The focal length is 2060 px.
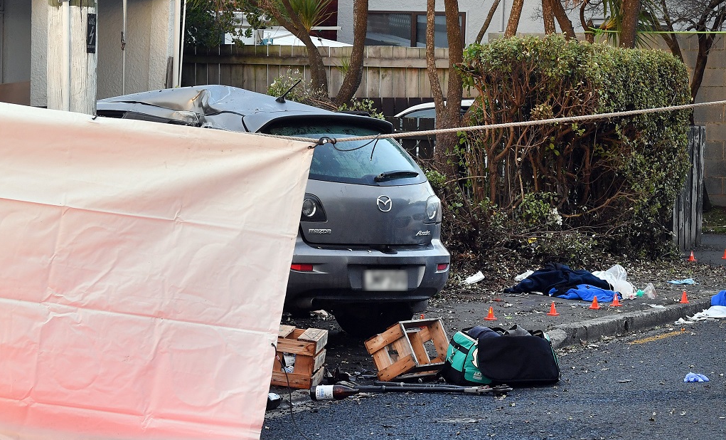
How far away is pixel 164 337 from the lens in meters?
10.0

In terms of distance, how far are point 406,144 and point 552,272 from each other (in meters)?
6.10

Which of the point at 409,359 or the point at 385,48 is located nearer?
the point at 409,359

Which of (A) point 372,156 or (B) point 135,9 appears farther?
(B) point 135,9

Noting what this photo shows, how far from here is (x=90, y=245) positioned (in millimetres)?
10044

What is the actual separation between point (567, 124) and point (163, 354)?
13.4 meters

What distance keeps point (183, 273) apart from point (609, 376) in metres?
5.06

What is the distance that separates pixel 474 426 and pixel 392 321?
14.9ft

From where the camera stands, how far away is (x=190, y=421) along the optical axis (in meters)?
9.98

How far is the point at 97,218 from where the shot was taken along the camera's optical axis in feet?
33.0

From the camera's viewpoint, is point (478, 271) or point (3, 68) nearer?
point (478, 271)

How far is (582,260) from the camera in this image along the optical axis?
22.8 metres

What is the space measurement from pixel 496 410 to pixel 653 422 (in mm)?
1016

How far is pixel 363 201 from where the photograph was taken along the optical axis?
14.1 meters

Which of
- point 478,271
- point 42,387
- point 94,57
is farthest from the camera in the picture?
point 478,271

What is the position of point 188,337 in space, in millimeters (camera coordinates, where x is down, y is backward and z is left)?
(572, -10057, 851)

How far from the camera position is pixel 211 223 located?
33.5ft

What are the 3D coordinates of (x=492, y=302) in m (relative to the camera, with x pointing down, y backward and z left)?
(0.78, -19.43, -1.22)

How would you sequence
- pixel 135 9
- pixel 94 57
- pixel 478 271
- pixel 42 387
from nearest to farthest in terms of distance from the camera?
pixel 42 387 → pixel 94 57 → pixel 478 271 → pixel 135 9

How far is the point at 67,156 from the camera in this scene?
10.1 m

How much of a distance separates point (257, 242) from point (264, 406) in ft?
2.68

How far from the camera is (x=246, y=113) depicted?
47.6 feet

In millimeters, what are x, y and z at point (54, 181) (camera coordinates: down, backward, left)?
(-187, -10105, 1516)
